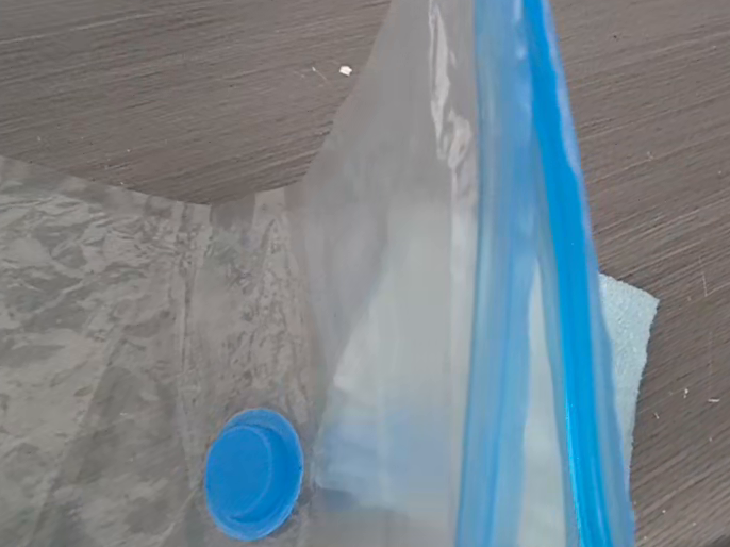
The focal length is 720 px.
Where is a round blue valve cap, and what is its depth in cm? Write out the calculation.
Position in the image: (256, 449)
Edge pixels: (204, 474), (302, 474)
Size in pixels = 302 - 204 = 98 px
True size: about 4.2 cm
Depth = focal length * true size / size in pixels = 720 * 4.2 / 98 = 30.9 cm
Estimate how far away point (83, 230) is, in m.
0.370
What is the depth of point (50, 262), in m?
0.358
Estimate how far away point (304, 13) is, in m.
0.473
